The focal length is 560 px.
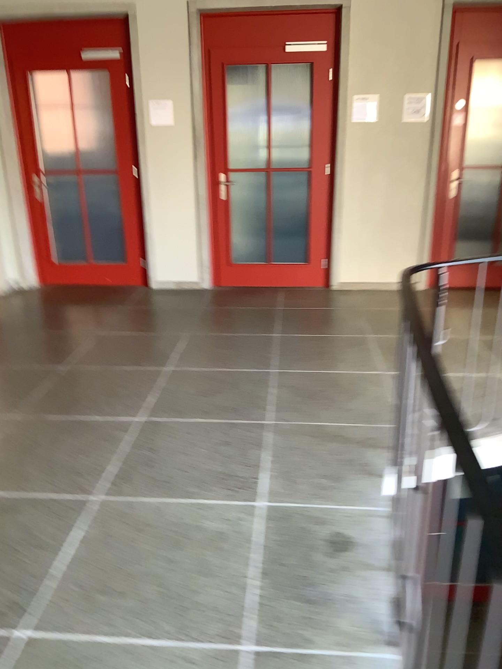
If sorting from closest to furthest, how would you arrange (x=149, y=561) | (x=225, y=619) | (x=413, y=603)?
1. (x=413, y=603)
2. (x=225, y=619)
3. (x=149, y=561)

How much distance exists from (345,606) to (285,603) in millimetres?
191

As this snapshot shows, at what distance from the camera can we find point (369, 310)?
15.3 ft

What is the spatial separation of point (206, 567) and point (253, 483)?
0.51 metres

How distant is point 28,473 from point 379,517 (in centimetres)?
154

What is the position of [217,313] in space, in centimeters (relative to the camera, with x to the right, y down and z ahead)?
(-29, -16, 469)

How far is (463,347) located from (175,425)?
6.96ft

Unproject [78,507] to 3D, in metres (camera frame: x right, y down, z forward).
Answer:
(-0.71, 0.71, 2.27)

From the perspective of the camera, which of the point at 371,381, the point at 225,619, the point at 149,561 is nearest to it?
the point at 225,619

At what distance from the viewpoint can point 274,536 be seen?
82.1 inches

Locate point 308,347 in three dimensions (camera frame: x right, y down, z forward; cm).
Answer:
(39, 10, 389)

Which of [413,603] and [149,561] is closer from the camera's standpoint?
[413,603]

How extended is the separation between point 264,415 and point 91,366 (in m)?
1.34

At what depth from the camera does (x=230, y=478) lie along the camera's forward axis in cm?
244

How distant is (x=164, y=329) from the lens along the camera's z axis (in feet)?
14.2

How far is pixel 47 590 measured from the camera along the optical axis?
73.0 inches

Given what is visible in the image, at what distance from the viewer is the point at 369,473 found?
246 cm

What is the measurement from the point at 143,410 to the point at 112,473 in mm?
603

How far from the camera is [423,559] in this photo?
51.8 inches

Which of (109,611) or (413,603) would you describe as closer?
(413,603)

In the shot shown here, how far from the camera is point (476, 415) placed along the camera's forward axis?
2.91 metres

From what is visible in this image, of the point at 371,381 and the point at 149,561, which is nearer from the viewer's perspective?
the point at 149,561

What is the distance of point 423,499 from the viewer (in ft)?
4.73
